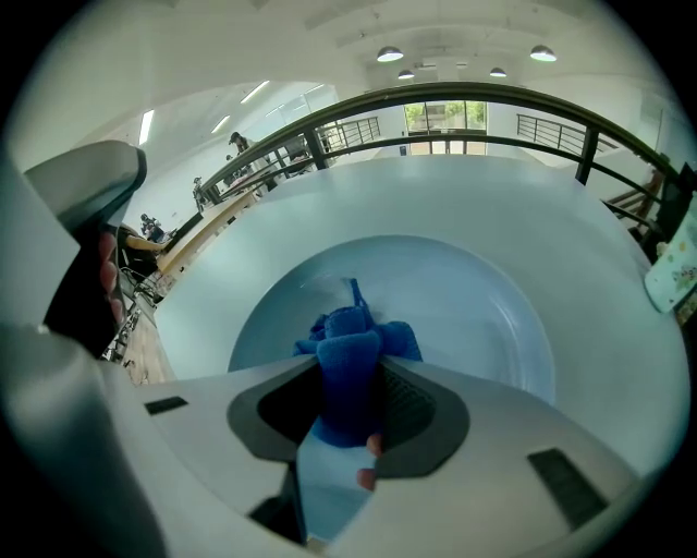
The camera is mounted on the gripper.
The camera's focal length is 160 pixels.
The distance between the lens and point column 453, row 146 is 204 inches.
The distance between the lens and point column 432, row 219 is 9 inches.
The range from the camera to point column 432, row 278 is 6 inches.
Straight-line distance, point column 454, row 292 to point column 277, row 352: 7 inches.
